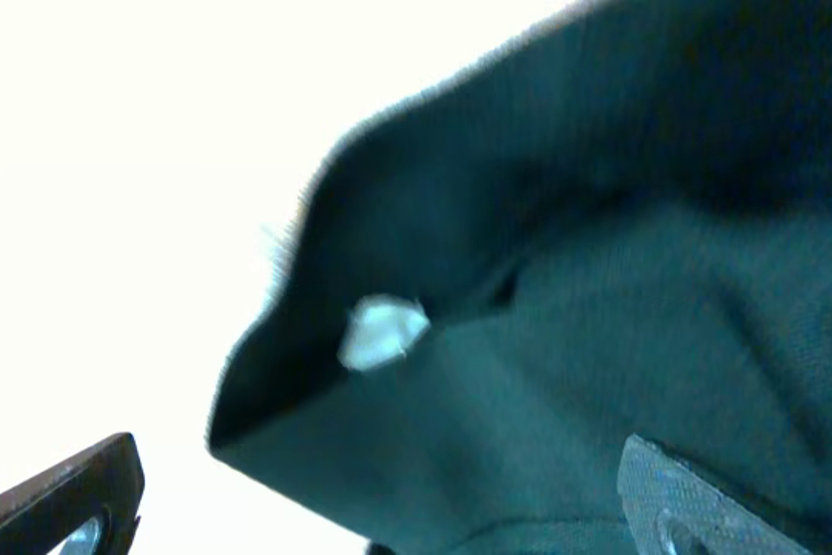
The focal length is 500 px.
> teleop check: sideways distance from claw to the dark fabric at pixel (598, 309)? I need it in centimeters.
Right 6.9 cm
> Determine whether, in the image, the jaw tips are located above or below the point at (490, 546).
Above
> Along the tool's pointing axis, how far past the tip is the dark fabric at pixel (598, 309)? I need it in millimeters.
76 mm
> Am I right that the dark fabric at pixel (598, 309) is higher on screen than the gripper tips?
Yes
